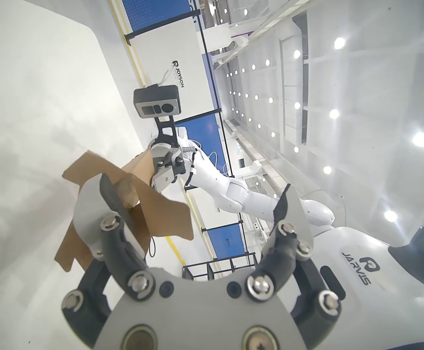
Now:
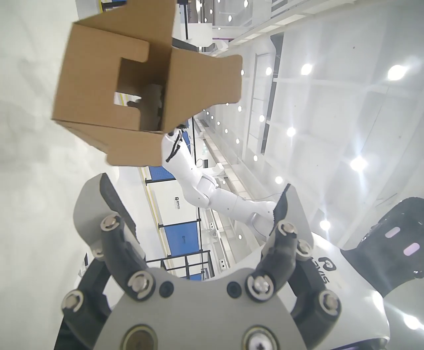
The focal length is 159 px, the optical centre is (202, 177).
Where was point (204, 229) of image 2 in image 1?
[248, 230]
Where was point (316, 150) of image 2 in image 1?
[368, 130]
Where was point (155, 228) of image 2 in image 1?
[199, 232]
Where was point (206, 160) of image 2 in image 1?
[241, 159]
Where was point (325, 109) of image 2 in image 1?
[371, 82]
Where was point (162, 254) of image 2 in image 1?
[208, 257]
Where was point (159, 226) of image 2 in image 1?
[202, 230]
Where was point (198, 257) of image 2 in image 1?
[244, 259]
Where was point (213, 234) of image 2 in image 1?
[259, 235]
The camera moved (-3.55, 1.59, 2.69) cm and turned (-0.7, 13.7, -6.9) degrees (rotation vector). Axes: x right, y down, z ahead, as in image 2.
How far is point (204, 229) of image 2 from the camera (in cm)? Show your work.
Match in image 1: (248, 230)
Lens distortion: small
Corrected for the turn = (248, 230) rotated by (0.7, -13.7, 6.9) degrees = (203, 229)
Shift in x = 203 - 204 = -1 px, too small to triangulate
Estimated depth ≈ 593.5 cm
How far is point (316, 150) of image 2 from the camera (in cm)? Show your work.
Match in image 1: (368, 130)
Lens distortion: too large to triangulate
Estimated depth ≈ 376.4 cm
